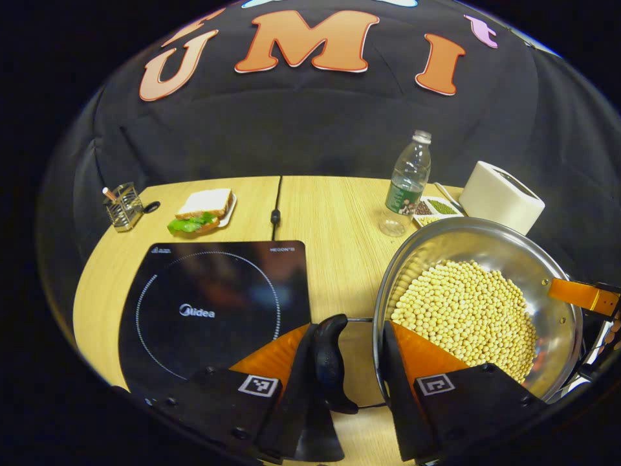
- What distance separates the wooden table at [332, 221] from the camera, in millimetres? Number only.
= 407
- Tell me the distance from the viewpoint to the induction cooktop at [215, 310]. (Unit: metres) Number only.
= 0.209
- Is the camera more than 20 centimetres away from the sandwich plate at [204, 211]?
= Yes
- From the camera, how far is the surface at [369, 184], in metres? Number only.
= 0.539
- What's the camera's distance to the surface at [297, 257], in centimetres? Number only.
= 29.1
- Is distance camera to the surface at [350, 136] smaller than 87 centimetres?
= Yes
